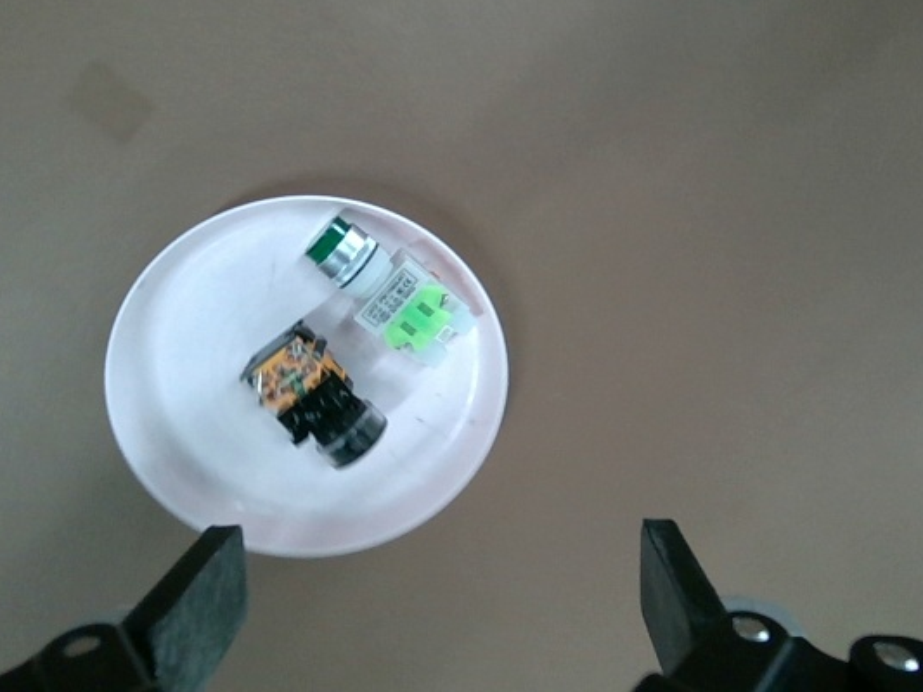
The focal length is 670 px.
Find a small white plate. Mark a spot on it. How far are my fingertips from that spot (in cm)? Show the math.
Where the fingertips would meet: pixel (446, 537), depth ≈ 16.4 cm
Small white plate: pixel (234, 281), depth ≈ 31.4 cm
Ahead = object depth - fingertip depth = 31.4 - 16.4 = 15.0 cm
Right of the fingertips ≈ -10.9 cm
Down from the fingertips ≈ -6.4 cm
Total distance = sqrt(ahead^2 + right^2 + down^2) = sqrt(15.0^2 + (-10.9)^2 + (-6.4)^2) = 19.6 cm
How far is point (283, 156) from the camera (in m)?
0.30
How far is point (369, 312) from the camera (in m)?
0.30
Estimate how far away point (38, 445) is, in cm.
31.6
